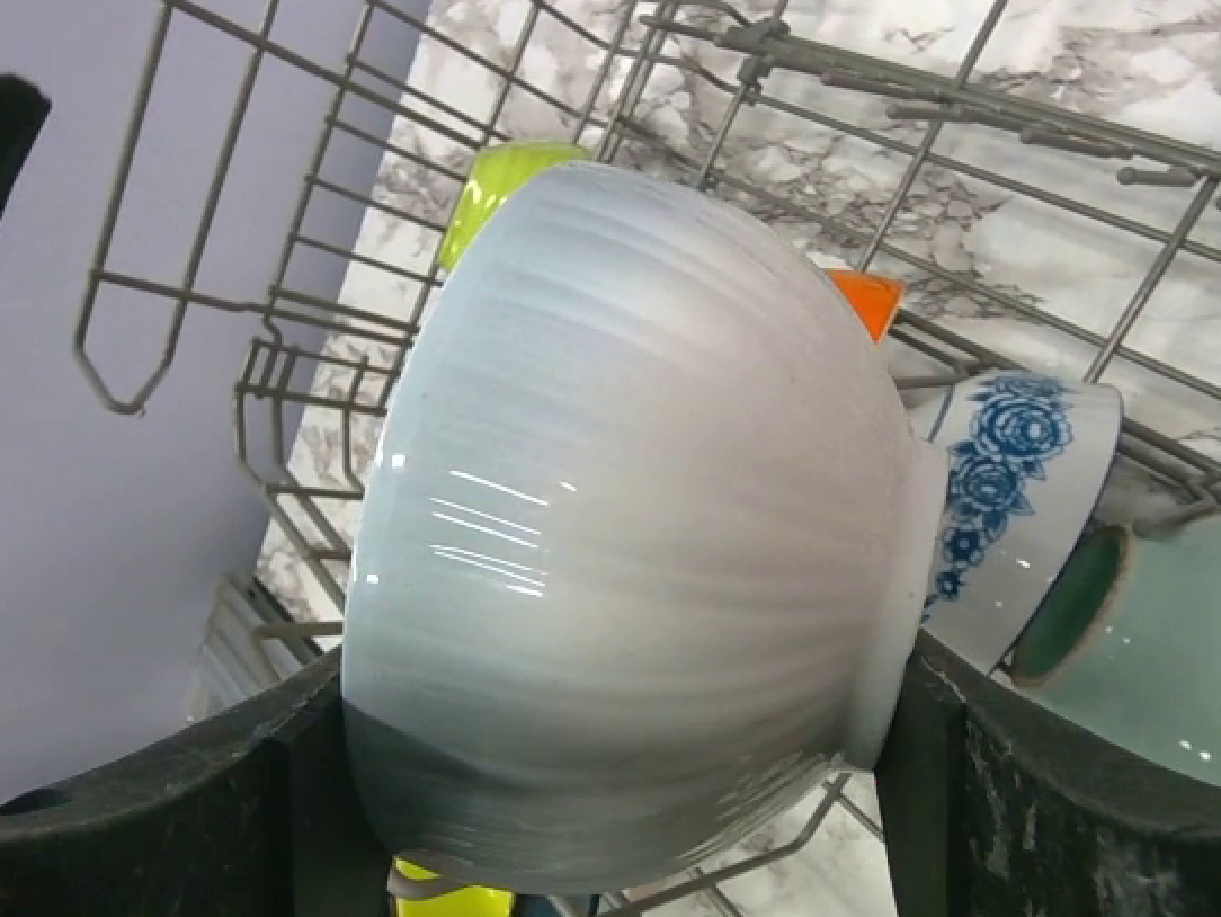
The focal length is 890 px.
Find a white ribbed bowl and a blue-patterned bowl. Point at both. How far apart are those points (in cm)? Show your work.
White ribbed bowl: pixel (652, 519), depth: about 9.9 cm
Blue-patterned bowl: pixel (1028, 440), depth: about 23.5 cm
Gap across the image: about 9.7 cm
Depth gap = 23.5 - 9.9 = 13.6 cm
Straight-line distance = sqrt(gap across the image^2 + depth gap^2) = sqrt(9.7^2 + 13.6^2) = 16.7 cm
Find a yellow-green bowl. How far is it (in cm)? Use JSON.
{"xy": [503, 170], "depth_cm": 40.9}
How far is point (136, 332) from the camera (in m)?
0.660
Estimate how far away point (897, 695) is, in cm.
12.0
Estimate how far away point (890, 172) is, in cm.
40.9
